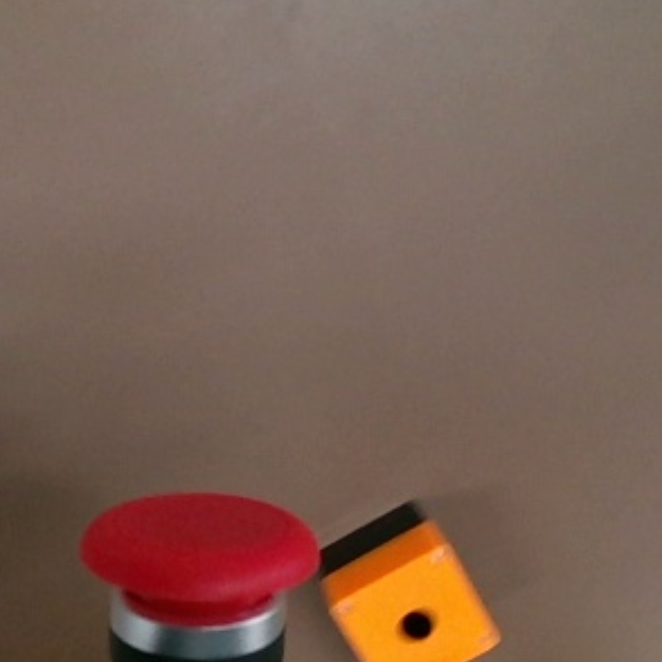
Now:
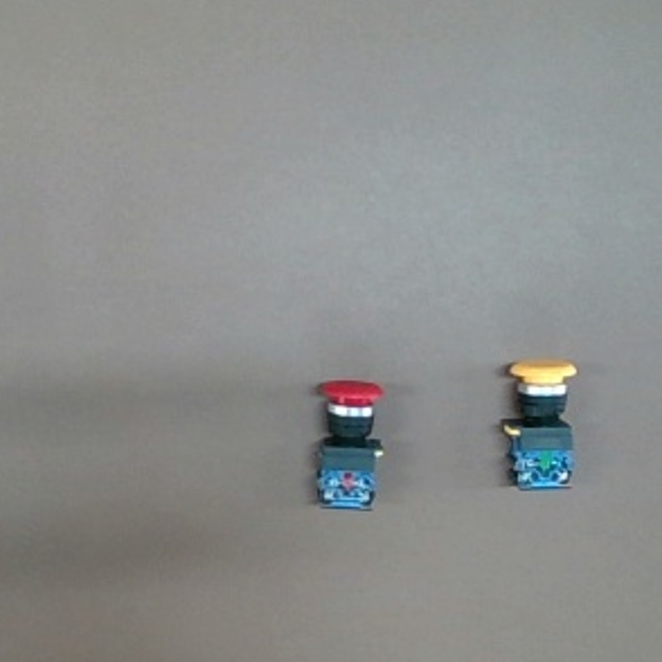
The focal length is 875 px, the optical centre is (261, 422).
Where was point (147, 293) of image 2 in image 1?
out of view
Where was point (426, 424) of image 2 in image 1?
out of view
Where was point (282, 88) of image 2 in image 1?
out of view
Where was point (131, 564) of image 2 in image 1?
[466, 296]
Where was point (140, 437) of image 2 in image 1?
[440, 145]
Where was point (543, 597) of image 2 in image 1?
out of view
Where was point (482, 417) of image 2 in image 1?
out of view
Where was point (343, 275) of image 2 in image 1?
out of view
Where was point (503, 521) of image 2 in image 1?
out of view
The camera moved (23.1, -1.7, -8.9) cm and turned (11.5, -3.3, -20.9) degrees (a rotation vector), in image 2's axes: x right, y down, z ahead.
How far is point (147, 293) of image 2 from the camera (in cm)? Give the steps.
Same point in image 1: out of view, so can't triangulate
Depth ≈ 55.2 cm
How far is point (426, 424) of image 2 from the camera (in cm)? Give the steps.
Same point in image 1: out of view, so can't triangulate
Depth ≈ 55.8 cm
